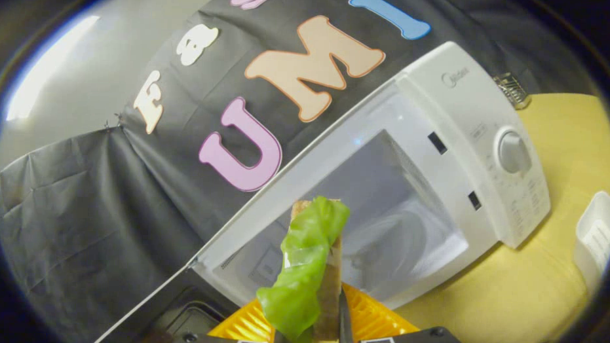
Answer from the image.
(1) How far from the spot at pixel x=369, y=302 is the microwave at pixel x=465, y=152? I need it in cm. Tell me briefly.
Solution: Estimated: 15.7 cm.
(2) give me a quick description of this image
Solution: A gripper with orange fingers holds a green leafy item in front of a white microwave on a yellow surface, with colorful letters on a dark cloth behind it.
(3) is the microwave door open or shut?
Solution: The microwave door is open.
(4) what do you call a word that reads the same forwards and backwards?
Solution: It's called a palindrome.
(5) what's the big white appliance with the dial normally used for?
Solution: heating up food
